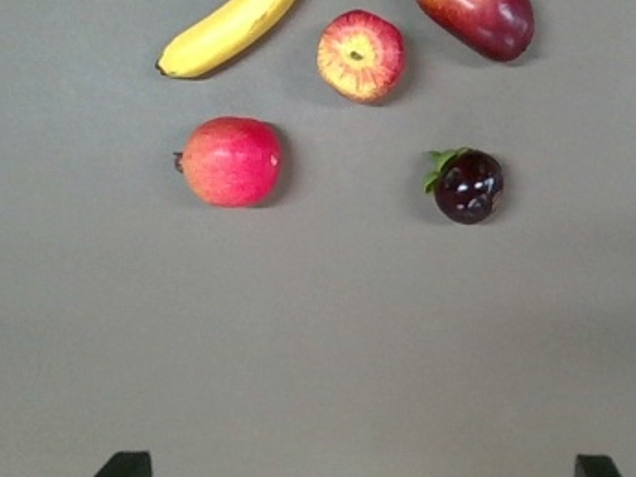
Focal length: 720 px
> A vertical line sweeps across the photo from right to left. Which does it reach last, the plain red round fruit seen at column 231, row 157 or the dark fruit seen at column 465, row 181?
The plain red round fruit.
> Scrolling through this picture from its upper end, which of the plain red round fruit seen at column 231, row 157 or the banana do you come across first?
The banana.
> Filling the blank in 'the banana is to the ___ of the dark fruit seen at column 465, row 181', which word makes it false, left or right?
Right.
